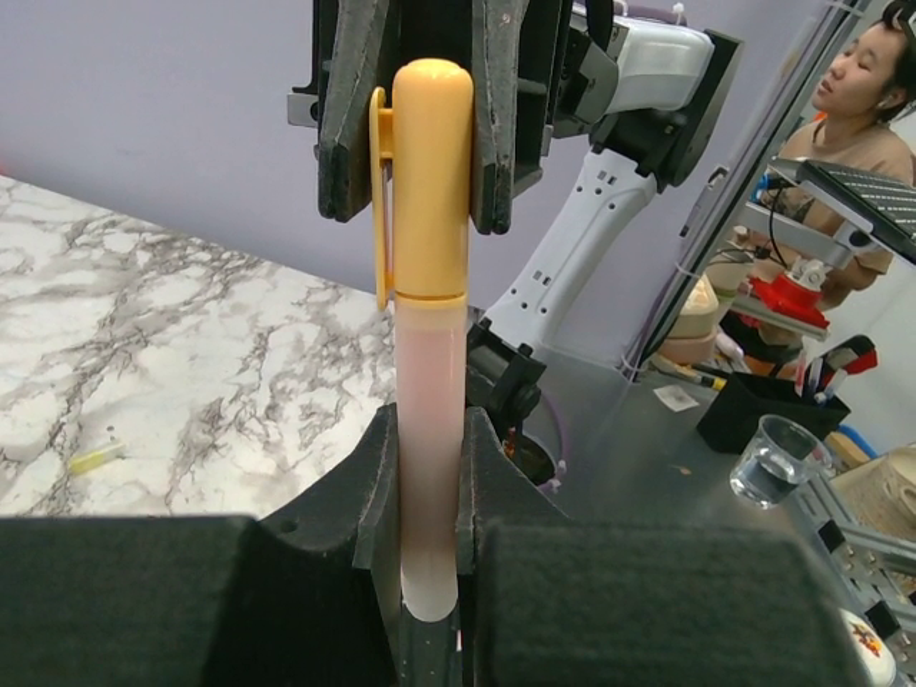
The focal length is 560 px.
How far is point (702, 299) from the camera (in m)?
0.867
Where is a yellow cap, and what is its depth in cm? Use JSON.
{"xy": [424, 135], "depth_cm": 9.3}
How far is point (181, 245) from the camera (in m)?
0.757
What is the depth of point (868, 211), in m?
0.521
